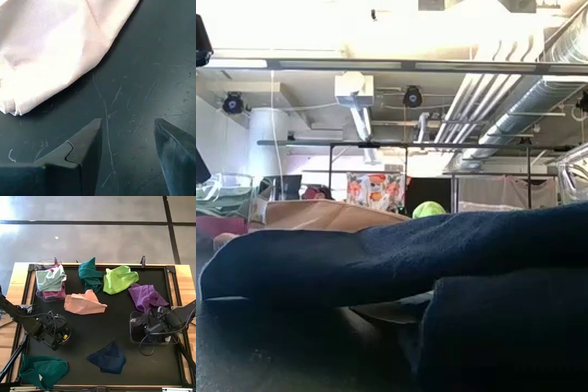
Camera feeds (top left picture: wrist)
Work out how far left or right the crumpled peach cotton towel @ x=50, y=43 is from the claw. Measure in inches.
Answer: Left by 3.1 in
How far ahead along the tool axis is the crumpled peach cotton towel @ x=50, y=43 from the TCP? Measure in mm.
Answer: 107 mm
